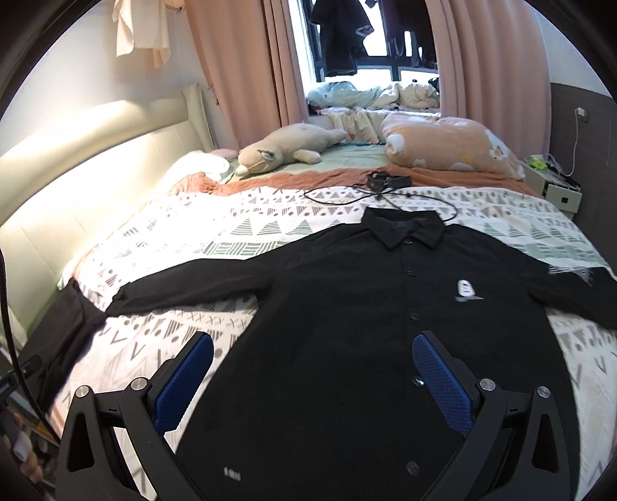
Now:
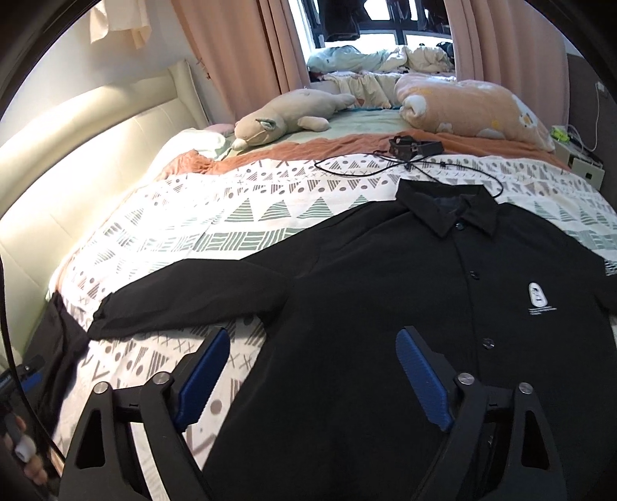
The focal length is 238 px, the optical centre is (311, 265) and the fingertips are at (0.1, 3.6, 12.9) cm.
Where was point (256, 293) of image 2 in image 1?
[253, 278]
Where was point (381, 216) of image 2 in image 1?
[347, 234]
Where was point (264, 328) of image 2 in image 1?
[257, 303]
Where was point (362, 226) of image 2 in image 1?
[332, 240]
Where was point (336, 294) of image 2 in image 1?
[308, 280]
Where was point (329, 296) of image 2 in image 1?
[302, 281]
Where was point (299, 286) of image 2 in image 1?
[284, 274]
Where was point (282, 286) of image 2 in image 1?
[271, 273]
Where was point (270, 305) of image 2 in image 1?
[262, 284]
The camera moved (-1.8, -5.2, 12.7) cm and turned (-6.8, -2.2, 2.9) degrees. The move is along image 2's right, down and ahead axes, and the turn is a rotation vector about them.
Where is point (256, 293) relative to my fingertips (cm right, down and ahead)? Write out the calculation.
Match in image 1: (253, 278)
Lens distortion: small
With the camera's turn undone = (253, 278) rotated by (6.8, 2.2, -2.9) degrees = (263, 252)
Parallax in y = 252 − 293 = -41 px
Pixels from centre = 252 − 265 = -13 px
Depth = (focal length × move down − pixels from centre × move ahead) / parallax = (238 × (-5.2) − (-13) × 12.7) / (-41) = (-1237.6 − (-165.1)) / (-41) = -1072.5 / (-41) = 26.2 cm
Right of the camera ≈ -6.3 cm
Down from the camera ≈ 3.2 cm
Offset = (right, down, depth) − fingertips = (-6.3, 3.2, 26.2) − (0.1, 3.6, 12.9) = (-6.4, -0.4, 13.3) cm
Between the fingers? no
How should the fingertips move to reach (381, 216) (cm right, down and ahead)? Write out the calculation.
Match in image 1: (347, 234)
Lens distortion: too large to triangulate
Depth ≈ 34.6 cm
Right of the camera ≈ 10.6 cm
Down from the camera ≈ -7.4 cm
Offset = (right, down, depth) − fingertips = (10.6, -7.4, 34.6) − (0.1, 3.6, 12.9) = (10.5, -11.0, 21.7) cm
Between the fingers? no
